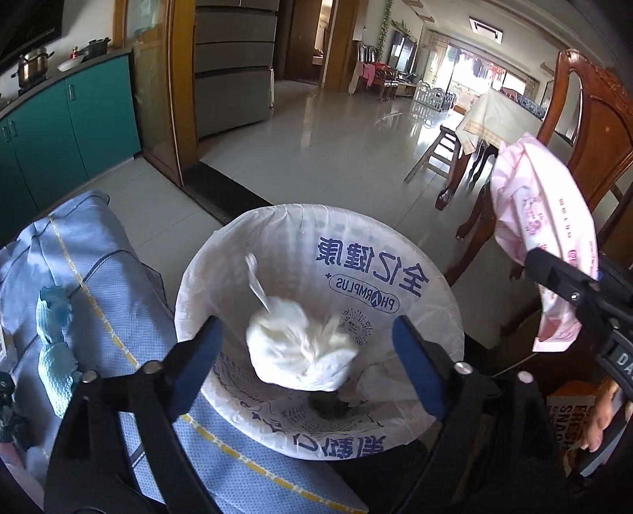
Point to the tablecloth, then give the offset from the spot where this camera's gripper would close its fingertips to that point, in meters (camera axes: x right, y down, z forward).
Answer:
[131, 301], offset (-0.156, 0.007, 0.043)

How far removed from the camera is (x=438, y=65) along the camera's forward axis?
3860 millimetres

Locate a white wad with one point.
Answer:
(300, 351)

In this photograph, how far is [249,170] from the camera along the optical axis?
4.219 ft

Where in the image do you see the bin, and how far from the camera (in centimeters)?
[439,279], 25.9 centimeters

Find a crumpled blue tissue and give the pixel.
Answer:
(54, 343)

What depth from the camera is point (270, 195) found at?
45.10 inches

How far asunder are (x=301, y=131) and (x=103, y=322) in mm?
1977

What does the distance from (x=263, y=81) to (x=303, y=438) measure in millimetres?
2075

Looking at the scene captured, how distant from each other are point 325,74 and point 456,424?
4544 mm

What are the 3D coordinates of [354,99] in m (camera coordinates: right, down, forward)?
(0.730, -2.358, 3.105)

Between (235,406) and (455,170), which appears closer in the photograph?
(235,406)

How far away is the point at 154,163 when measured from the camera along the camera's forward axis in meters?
1.203

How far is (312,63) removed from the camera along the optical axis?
3.894m

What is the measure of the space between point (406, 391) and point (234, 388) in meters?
0.165

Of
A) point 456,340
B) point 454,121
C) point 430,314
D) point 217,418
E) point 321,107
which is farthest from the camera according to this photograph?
point 454,121

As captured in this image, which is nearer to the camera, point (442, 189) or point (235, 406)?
point (235, 406)

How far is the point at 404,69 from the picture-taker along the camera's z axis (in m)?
4.044

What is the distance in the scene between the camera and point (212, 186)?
1116 millimetres

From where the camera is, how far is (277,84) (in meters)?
3.274

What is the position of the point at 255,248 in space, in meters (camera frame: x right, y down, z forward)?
(-0.063, -0.008, 0.296)
